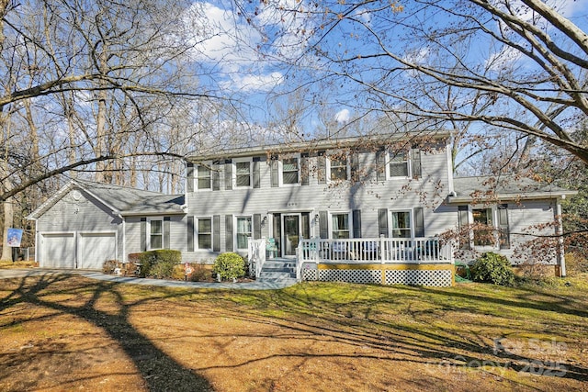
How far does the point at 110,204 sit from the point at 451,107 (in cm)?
1578

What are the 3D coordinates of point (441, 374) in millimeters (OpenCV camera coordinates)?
(1926, 2328, 4523)

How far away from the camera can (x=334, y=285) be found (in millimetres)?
11641

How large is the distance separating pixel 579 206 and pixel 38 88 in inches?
796

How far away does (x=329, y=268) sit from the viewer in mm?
12414

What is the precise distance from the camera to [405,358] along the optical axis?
509 centimetres

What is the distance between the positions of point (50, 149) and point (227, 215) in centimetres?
830

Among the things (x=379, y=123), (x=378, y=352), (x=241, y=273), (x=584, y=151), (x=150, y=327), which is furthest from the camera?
(x=241, y=273)

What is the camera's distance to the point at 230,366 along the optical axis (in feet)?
15.3

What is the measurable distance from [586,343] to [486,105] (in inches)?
179

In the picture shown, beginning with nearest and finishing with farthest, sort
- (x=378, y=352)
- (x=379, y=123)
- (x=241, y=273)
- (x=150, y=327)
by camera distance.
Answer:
(x=378, y=352)
(x=150, y=327)
(x=379, y=123)
(x=241, y=273)

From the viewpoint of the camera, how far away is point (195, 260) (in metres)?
15.0

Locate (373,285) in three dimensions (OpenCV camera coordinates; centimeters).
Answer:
(265, 301, 1156)

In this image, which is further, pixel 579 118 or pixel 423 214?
pixel 423 214

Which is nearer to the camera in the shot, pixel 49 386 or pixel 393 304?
pixel 49 386

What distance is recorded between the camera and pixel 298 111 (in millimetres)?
6277

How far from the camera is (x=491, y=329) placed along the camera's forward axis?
22.5 feet

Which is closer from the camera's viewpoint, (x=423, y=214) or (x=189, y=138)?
(x=189, y=138)

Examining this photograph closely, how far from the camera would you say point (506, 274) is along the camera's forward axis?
1162cm

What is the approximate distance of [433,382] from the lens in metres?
4.25

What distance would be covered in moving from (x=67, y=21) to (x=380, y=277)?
1077 centimetres

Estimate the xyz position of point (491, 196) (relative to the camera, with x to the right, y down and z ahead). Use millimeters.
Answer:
(3831, 18, 6734)

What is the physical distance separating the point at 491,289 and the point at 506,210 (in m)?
3.33
